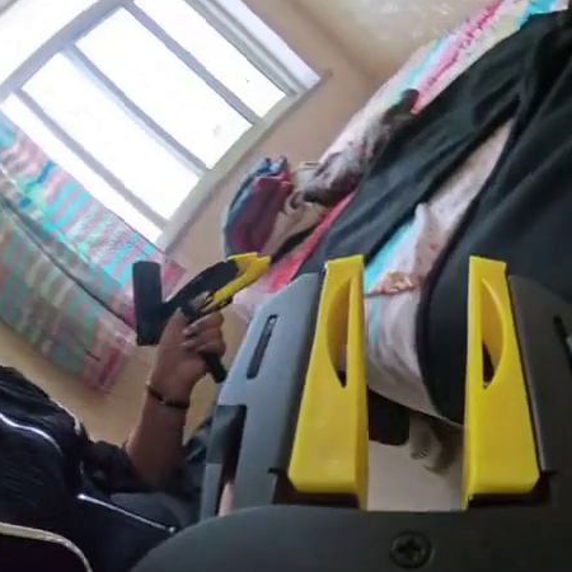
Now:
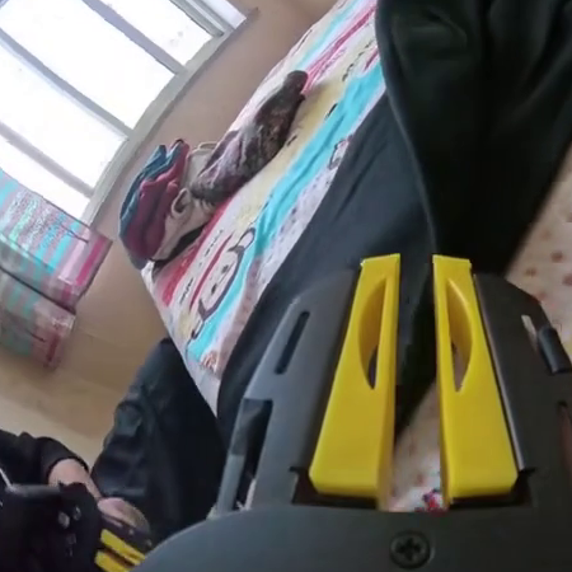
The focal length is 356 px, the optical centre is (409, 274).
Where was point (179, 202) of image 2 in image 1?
[293, 201]
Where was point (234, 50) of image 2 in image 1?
[308, 107]
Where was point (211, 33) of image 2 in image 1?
[285, 92]
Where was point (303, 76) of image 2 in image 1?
[415, 93]
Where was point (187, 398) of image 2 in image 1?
hidden
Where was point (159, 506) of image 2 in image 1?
hidden
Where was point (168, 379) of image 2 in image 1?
hidden
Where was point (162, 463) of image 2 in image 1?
hidden
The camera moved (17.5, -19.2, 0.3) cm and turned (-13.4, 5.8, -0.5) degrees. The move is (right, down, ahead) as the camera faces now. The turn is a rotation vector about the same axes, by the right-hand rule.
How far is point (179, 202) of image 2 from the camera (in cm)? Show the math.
In image 1: (293, 201)
Lens distortion: too large to triangulate
Depth by eye ≈ 71.0 cm
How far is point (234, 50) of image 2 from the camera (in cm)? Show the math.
In image 1: (308, 107)
Lens distortion: too large to triangulate
Depth by eye ≈ 144.6 cm
